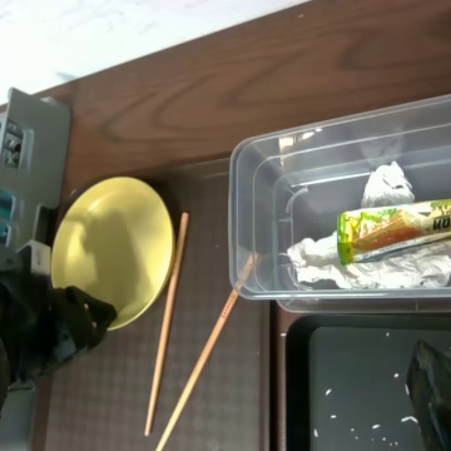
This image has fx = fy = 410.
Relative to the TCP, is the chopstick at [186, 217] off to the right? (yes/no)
no

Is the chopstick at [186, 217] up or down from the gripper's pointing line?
down

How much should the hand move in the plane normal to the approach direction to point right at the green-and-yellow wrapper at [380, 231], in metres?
right 0.143 m, then down 0.072 m

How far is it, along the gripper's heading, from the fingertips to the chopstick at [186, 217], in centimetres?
35.4 cm

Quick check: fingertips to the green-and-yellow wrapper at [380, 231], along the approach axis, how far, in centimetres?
22.8 cm

